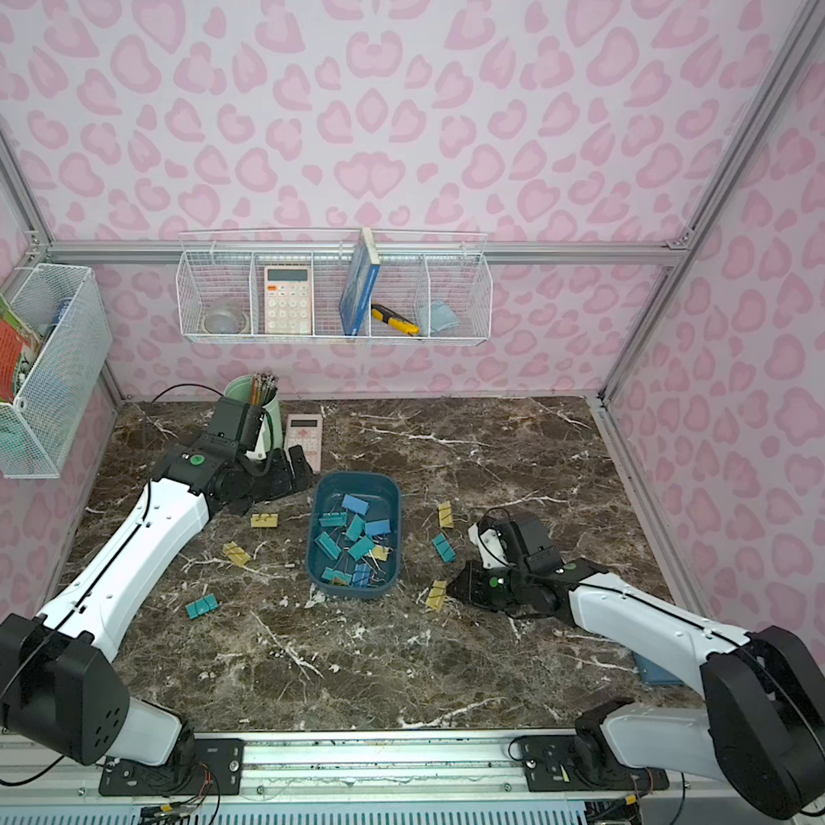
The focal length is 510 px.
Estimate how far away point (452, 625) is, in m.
0.89
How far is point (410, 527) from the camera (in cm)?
101.1
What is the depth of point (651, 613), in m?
0.53
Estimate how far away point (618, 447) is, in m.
1.16
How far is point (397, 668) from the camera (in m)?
0.84
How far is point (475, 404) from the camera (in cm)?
122.2
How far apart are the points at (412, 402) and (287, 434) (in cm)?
31.1
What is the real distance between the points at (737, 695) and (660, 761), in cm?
20.8
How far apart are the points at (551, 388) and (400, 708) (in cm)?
83.8
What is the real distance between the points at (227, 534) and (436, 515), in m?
0.41
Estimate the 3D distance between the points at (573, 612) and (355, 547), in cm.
41.2
